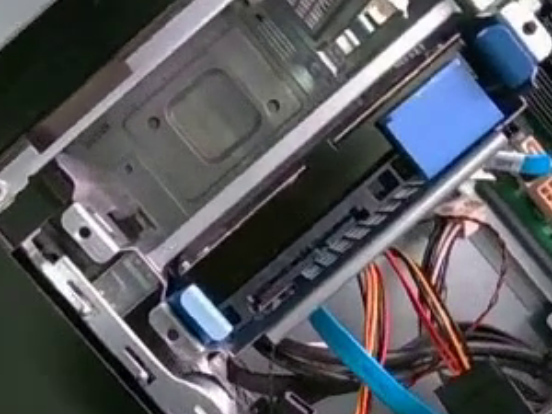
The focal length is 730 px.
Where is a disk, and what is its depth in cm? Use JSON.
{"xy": [343, 247], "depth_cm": 20.5}
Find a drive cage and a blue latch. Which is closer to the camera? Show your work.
Drive cage: pixel (216, 138), depth: about 34.8 cm
Blue latch: pixel (505, 56), depth: about 18.9 cm
Compare the depths: 18.9 < 34.8
Closer to the camera: blue latch
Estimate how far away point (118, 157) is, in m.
0.348
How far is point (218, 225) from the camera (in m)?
0.204
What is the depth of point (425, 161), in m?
0.195
